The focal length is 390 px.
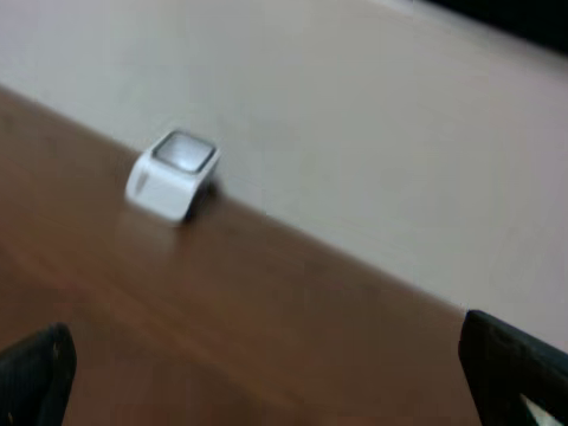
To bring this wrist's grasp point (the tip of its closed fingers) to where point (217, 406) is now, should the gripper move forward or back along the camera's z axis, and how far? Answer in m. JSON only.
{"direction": "forward", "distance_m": 0.203}

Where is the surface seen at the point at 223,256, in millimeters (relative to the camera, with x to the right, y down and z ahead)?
(-78, 55, 485)

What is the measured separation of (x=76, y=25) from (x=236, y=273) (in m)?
0.493

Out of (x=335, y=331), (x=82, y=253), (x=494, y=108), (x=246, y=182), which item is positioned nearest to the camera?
(x=82, y=253)

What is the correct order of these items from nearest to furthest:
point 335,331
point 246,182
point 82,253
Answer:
point 82,253 → point 335,331 → point 246,182

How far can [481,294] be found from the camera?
2.031 ft

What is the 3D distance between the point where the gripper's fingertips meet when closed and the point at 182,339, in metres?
0.272

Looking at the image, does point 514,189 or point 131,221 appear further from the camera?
point 514,189

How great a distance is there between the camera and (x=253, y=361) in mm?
354

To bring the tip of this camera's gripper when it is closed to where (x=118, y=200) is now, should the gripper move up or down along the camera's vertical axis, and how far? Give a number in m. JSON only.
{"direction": "up", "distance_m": 0.051}

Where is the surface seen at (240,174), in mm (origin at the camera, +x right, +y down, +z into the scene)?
(-72, -63, 629)

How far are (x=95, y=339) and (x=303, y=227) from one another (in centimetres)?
39.4

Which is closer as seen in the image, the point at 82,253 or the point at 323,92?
the point at 82,253

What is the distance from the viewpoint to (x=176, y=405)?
0.284 m

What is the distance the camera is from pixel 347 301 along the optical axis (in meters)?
0.514

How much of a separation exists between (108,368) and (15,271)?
131mm

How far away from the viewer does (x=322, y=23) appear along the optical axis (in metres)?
0.537

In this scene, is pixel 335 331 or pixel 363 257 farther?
pixel 363 257

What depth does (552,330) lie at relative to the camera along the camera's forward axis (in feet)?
2.018

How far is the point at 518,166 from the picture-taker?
0.547 metres

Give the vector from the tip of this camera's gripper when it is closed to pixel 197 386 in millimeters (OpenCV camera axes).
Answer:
(-64, 106, 211)

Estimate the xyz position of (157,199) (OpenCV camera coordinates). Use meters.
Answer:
(-0.165, -0.018, 0.491)

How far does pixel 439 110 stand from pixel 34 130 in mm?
602

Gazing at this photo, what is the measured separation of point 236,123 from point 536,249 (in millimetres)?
482

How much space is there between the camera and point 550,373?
70 mm

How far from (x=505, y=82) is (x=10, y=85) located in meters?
0.805

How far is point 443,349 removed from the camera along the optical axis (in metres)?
0.508
